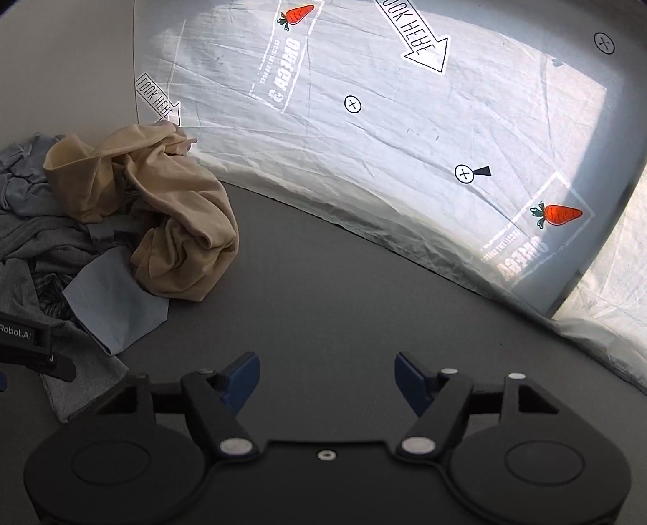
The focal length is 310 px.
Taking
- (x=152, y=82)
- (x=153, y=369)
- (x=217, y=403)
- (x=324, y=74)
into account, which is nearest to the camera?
(x=217, y=403)

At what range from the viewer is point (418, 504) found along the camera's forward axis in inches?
1.49

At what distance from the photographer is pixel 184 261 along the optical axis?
0.312m

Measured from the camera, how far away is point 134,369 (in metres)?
0.261

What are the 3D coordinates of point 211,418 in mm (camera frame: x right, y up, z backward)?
(-27, -36, -63)

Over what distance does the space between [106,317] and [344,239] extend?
1.156 feet

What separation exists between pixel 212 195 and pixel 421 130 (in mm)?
285

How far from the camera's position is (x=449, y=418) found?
62 millimetres

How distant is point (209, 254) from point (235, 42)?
417 millimetres

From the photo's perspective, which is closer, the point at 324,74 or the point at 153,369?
the point at 153,369

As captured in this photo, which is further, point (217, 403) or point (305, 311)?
point (305, 311)

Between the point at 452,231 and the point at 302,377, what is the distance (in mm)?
302

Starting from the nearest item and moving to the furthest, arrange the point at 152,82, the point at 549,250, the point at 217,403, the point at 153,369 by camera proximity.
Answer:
the point at 217,403 < the point at 153,369 < the point at 549,250 < the point at 152,82

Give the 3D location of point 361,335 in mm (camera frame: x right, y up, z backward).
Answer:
(43, -82, -344)

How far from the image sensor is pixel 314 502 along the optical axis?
0.040m

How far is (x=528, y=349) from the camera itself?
1.169ft

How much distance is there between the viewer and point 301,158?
529 mm

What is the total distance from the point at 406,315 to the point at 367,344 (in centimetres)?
7.4

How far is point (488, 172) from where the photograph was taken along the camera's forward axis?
0.355 m

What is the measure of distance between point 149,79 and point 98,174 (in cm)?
35.1

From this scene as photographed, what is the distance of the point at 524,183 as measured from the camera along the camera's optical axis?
1.078 ft

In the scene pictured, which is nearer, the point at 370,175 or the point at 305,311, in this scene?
the point at 305,311

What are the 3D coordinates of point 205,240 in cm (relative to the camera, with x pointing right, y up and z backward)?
(-12.4, 2.4, -31.2)
